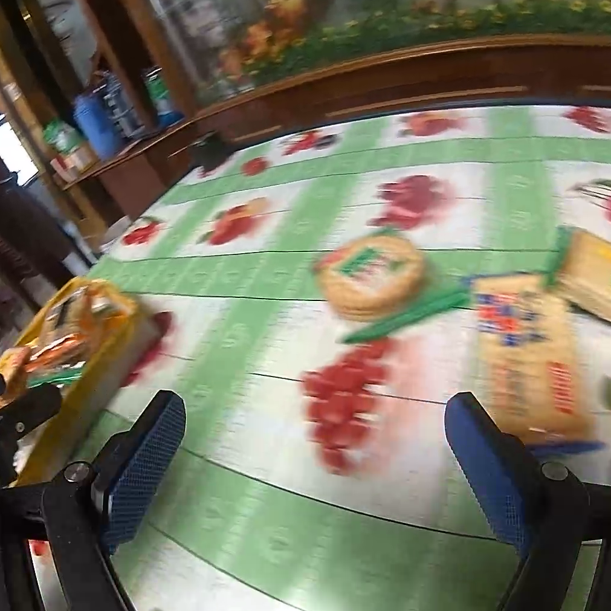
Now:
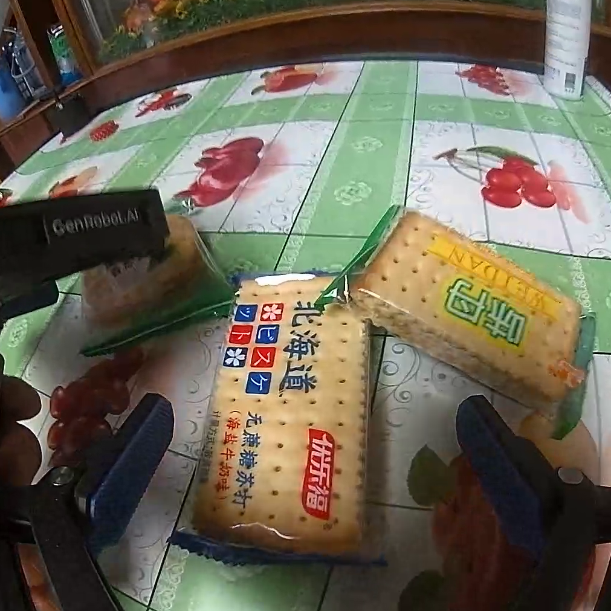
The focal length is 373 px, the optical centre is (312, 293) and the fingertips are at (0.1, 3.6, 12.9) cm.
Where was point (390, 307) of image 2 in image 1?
[584, 289]
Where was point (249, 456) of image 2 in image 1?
[515, 384]
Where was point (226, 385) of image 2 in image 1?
[486, 344]
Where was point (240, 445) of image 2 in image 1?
[507, 378]
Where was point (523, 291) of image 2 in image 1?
out of view
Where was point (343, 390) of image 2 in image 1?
[566, 340]
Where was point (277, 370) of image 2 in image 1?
[519, 331]
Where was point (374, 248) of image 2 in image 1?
[562, 254]
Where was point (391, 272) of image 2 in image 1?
[577, 268]
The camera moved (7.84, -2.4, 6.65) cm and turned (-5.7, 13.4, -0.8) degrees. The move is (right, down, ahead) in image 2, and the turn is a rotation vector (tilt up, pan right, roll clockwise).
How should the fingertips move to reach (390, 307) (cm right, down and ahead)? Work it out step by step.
Match in image 1: (584, 289)
Lens distortion: too large to triangulate
Estimated depth ≈ 12.1 cm
Right of the camera = (x - centre x) · depth / focal length = (390 - 312) · 12.1 / 373 = 2.5 cm
Down from the camera = (y - centre y) · depth / focal length = (307 - 293) · 12.1 / 373 = 0.5 cm
From the fingertips = (right, down, depth) - fingertips = (2.5, 0.5, 12.1) - (0.1, 3.6, 12.9) = (2.4, -3.1, -0.8) cm
Would closing now pinch that exact spot? no
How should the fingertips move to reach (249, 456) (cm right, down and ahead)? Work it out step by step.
Match in image 1: (515, 384)
Lens distortion: too large to triangulate
Estimated depth ≈ 11.0 cm
Right of the camera ≈ -2.0 cm
Down from the camera ≈ 5.2 cm
From the fingertips = (right, down, depth) - fingertips = (-2.0, 5.2, 11.0) - (0.1, 3.6, 12.9) = (-2.1, 1.6, -1.9) cm
Would closing now pinch that exact spot? maybe
